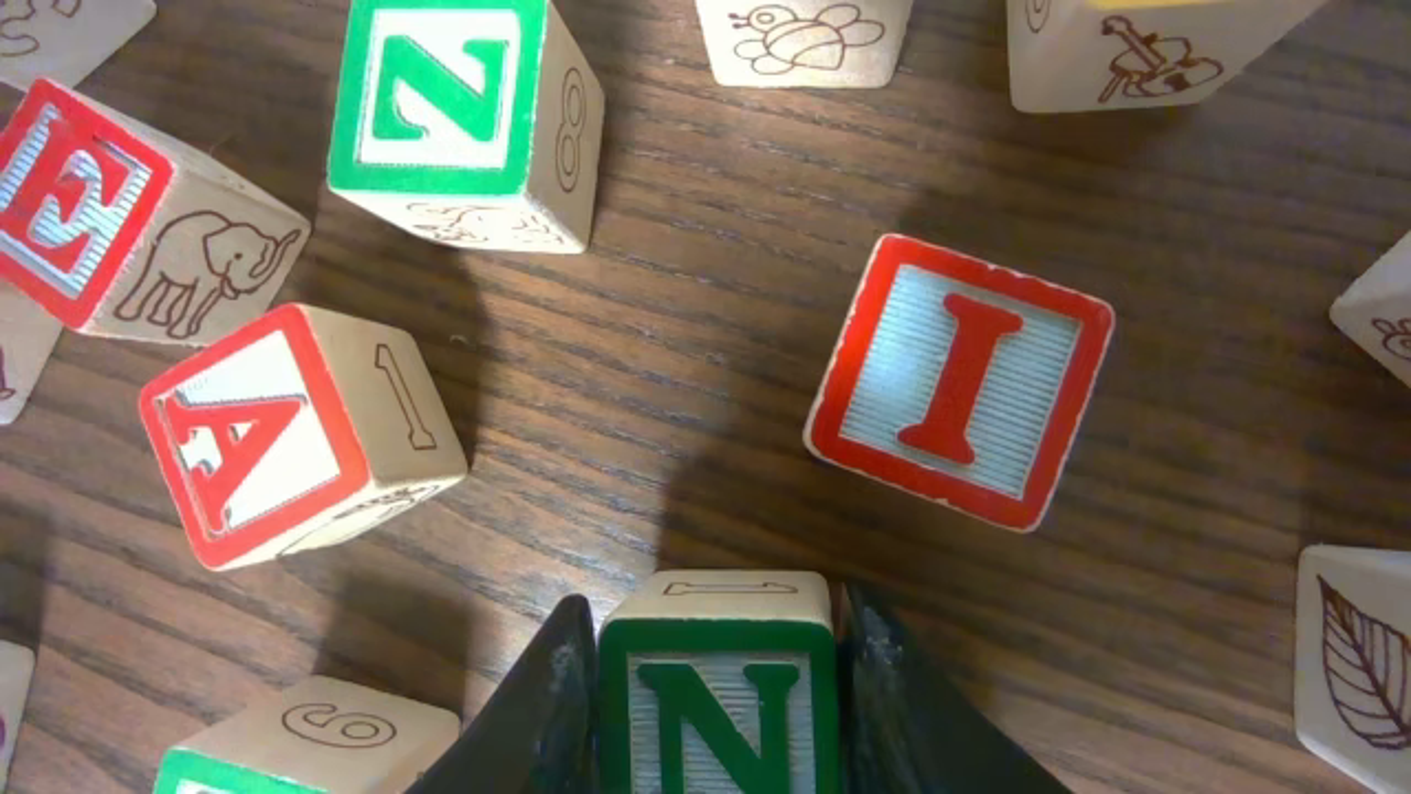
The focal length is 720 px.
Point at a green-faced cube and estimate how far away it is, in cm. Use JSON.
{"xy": [717, 680], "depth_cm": 7.9}
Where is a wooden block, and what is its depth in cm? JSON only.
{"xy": [300, 433], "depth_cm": 9.8}
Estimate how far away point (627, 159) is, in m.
0.125
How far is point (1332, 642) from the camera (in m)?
0.099
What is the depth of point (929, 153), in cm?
11.8
